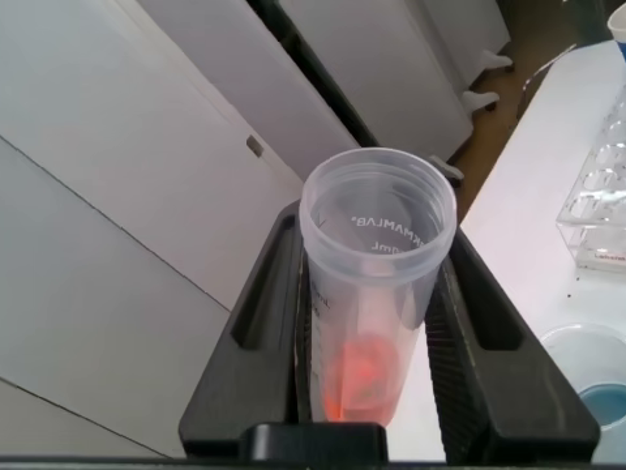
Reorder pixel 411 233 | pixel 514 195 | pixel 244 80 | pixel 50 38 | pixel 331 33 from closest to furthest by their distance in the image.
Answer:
pixel 411 233 → pixel 514 195 → pixel 50 38 → pixel 244 80 → pixel 331 33

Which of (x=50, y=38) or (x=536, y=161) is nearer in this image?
(x=536, y=161)

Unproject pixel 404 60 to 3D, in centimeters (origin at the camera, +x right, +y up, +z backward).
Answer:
(35.6, 67.5, -161.9)

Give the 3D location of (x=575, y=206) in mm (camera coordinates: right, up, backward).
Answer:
(264, 28, -416)

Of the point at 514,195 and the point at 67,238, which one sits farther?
the point at 67,238

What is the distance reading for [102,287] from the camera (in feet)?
3.34

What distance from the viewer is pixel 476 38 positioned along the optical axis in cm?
208.1

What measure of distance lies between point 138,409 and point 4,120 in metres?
0.74

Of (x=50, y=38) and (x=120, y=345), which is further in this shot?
(x=120, y=345)

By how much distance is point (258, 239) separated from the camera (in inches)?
40.91

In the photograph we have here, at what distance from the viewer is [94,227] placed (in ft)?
3.32

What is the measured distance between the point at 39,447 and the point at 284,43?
1382mm

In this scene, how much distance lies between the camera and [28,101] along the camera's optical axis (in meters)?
0.87

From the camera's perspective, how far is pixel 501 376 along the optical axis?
0.07 metres

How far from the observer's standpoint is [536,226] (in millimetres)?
513

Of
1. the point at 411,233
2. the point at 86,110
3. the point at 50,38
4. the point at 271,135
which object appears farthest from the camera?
the point at 271,135

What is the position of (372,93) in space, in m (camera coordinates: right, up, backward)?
(0.226, 0.539, -1.598)

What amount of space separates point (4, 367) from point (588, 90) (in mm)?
1226

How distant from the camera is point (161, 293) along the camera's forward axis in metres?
1.09

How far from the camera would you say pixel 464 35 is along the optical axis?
204.5 centimetres

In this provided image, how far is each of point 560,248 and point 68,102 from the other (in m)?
0.92

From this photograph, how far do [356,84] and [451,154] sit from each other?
1.880 feet

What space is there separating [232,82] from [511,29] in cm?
196.3
